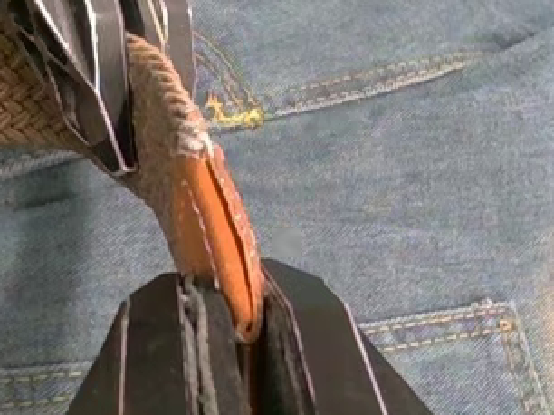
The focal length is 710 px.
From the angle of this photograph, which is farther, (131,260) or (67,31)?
(131,260)

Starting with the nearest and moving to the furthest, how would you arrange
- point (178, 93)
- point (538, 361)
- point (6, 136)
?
point (178, 93) < point (6, 136) < point (538, 361)

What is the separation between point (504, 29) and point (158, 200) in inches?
9.35

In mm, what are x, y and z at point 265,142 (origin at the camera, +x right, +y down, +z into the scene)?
(-4, -22, 239)

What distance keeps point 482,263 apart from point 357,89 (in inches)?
2.96

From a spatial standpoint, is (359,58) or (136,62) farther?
(359,58)

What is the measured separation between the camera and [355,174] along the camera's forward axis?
9.76 inches

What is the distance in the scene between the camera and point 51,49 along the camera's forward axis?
0.418ft

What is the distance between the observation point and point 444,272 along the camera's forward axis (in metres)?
0.247

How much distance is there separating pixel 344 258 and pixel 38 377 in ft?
0.337

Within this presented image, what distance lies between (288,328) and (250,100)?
175mm

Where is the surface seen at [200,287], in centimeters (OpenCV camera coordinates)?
(-0.9, 0.9, 8.3)

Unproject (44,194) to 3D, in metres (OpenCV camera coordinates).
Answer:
(-0.066, -0.004, 0.196)

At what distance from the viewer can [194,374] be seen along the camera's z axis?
0.234 ft

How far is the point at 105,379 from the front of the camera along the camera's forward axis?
2.72 inches

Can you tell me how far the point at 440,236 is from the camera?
0.822 feet

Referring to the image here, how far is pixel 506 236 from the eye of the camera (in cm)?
26.3

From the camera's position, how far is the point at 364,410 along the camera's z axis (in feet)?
0.228

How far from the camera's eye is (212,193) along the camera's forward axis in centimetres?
9.1

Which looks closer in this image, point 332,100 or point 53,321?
point 53,321

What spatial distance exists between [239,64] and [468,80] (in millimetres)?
92

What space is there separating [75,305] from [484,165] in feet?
0.516

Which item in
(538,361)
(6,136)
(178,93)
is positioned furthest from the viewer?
(538,361)
